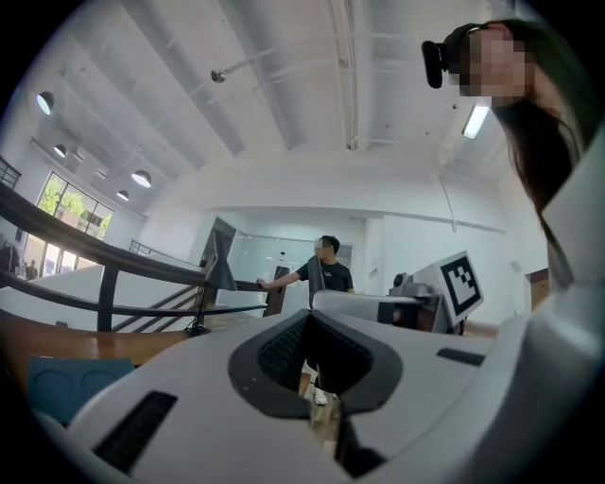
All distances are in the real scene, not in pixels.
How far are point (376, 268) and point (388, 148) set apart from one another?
2.184 m

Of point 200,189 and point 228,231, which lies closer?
point 200,189

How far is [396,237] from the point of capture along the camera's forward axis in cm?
169.7

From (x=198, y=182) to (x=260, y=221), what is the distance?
1.967 meters

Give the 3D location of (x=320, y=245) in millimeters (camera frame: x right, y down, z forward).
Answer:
(163, 29, 1420)

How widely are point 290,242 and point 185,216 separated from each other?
2.837 m

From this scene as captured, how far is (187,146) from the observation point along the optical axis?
2.636 meters

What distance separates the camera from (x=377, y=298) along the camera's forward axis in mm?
115

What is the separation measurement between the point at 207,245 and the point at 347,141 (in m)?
3.807

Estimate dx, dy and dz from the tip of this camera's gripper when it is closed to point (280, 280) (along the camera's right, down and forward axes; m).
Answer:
(-0.257, 0.335, 1.312)

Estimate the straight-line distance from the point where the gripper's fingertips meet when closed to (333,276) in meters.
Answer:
1.258

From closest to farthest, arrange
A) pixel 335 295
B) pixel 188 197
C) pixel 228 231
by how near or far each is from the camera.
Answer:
pixel 335 295
pixel 188 197
pixel 228 231

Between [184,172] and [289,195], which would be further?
[184,172]

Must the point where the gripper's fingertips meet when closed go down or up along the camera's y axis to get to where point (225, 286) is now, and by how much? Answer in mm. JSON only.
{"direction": "down", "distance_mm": 134}

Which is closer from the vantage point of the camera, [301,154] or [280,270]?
[280,270]

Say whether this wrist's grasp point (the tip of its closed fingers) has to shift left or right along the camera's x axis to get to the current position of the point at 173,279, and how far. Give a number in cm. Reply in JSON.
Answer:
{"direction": "left", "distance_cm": 63.7}

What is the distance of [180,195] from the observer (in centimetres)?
303.8

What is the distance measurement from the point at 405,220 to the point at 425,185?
816mm

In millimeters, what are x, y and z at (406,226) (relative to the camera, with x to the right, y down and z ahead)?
(1399, -220, 1710)

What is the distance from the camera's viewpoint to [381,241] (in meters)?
1.929

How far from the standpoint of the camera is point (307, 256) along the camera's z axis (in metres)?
3.714

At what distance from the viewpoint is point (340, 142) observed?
94.19 inches

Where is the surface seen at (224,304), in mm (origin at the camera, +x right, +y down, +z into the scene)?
(-2158, 1686, 3379)

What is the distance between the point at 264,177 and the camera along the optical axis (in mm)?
2464

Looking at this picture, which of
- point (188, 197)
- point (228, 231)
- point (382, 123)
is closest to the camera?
point (382, 123)

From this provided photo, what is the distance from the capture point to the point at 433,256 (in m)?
1.500

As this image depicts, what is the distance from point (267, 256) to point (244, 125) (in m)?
3.230
